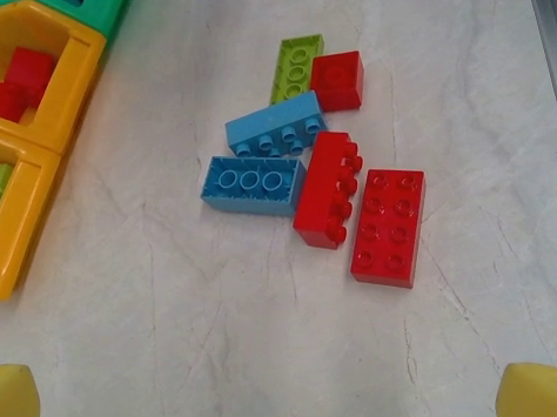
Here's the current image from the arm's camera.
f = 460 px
<question>Which is closer to the camera if you compare pixel column 217, row 41 and pixel column 529, row 276?</question>
<answer>pixel column 529, row 276</answer>
<question>What's the camera depth reading for pixel column 53, row 34 in centimetres? Number only.</question>
<answer>40.4</answer>
<question>Tell me how far into the scene pixel column 199, row 416 sits, measured from the camera. (in centimetres) Number only.</question>
<answer>26.6</answer>
